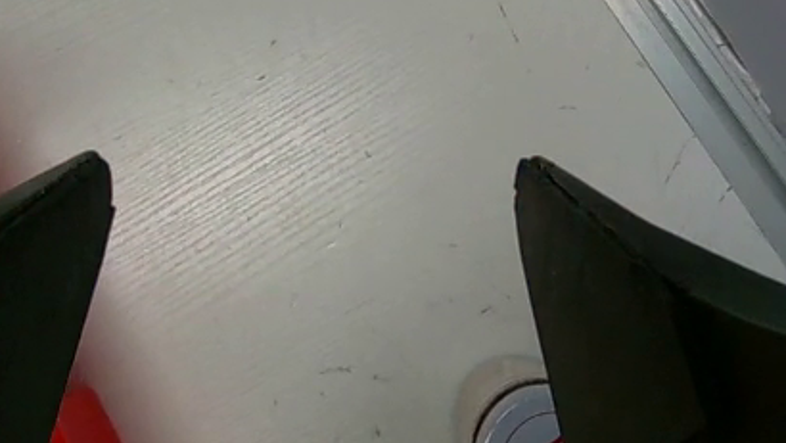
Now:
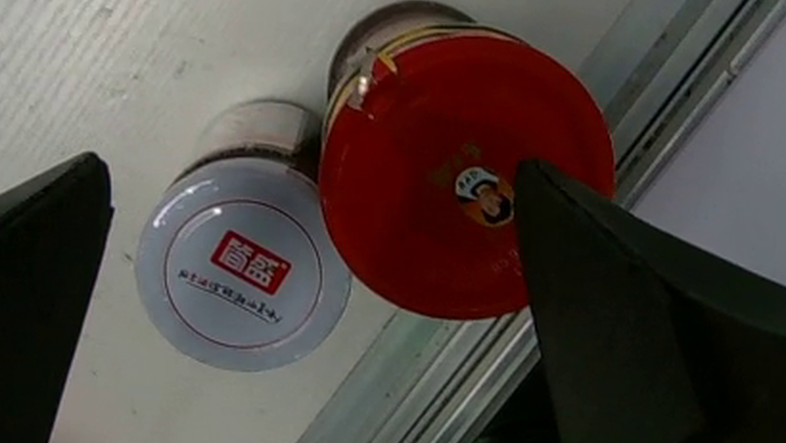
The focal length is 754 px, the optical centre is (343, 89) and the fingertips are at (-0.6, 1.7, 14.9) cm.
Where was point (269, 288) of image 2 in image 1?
out of view
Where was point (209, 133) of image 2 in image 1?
[501, 370]
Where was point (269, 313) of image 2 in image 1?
out of view
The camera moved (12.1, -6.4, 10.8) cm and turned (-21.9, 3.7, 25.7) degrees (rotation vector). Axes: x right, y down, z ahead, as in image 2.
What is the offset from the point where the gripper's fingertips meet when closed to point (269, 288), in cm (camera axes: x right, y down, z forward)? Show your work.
Same point in image 1: out of view, so can't triangulate
Depth by eye ≈ 20.9 cm
Right of the camera = (x − centre x) × depth / focal length = (269 − 343) × 20.9 / 754 = -2.1 cm
Down from the camera = (y − centre y) × depth / focal length = (288 − 89) × 20.9 / 754 = 5.5 cm
Offset = (right, down, depth) − fingertips = (-2.1, 5.5, 20.9) − (-0.6, 1.7, 14.9) = (-1.5, 3.8, 6.0) cm
Would closing now pinch that exact spot? no
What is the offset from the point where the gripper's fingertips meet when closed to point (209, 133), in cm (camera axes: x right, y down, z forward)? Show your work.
Same point in image 1: (501, 370)
Lens distortion: small
With the camera's turn undone = (501, 370) rotated by (21.9, -3.7, -25.7) degrees = (483, -1)
Disparity in x = 483 − 209 = 274 px
Pixels from centre = 483 − 343 = 140 px
Depth = (focal length × move right − pixels from centre × move ahead) / disparity = (754 × 12.1 − 140 × 10.8) / 274 = (9123.4 − 1512) / 274 = 7611.4 / 274 = 27.8 cm
Right of the camera = (x − centre x) × depth / focal length = (209 − 343) × 27.8 / 754 = -4.9 cm
Down from the camera = (y − centre y) × depth / focal length = (133 − 89) × 27.8 / 754 = 1.6 cm
Offset = (right, down, depth) − fingertips = (-4.9, 1.6, 27.8) − (-0.6, 1.7, 14.9) = (-4.3, -0.1, 12.9) cm
Would closing now pinch that exact spot? no
